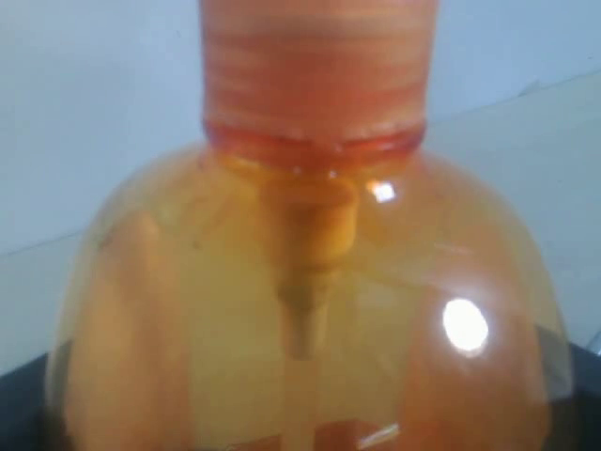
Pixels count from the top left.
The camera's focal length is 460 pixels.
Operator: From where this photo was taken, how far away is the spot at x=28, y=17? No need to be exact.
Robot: Approx. 40 centimeters.
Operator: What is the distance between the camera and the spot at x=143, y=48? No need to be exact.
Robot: Approx. 42 centimeters.
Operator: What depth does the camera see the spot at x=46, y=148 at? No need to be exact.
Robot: Approx. 48 centimeters.
